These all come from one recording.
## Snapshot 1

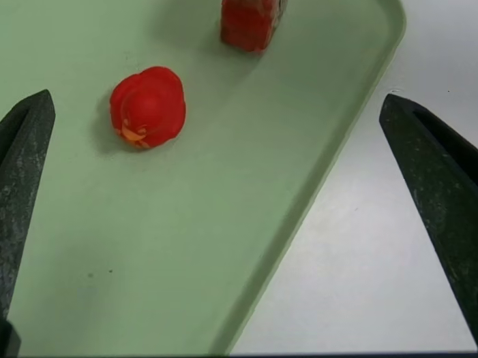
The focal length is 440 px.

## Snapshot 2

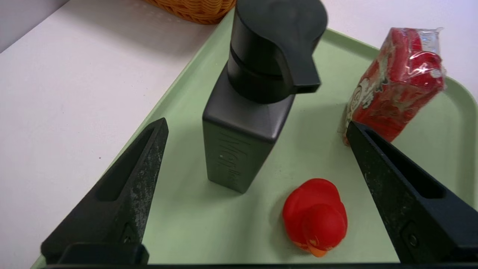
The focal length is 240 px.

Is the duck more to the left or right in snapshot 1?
left
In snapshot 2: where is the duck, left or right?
right
